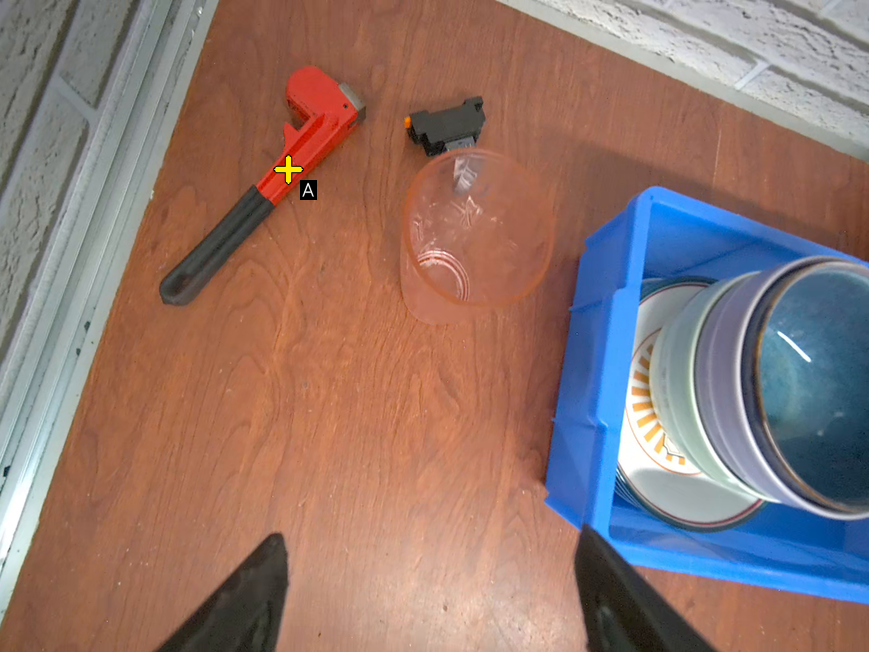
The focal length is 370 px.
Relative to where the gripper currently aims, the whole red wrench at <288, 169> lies 12 cm to the left and 7 cm up.
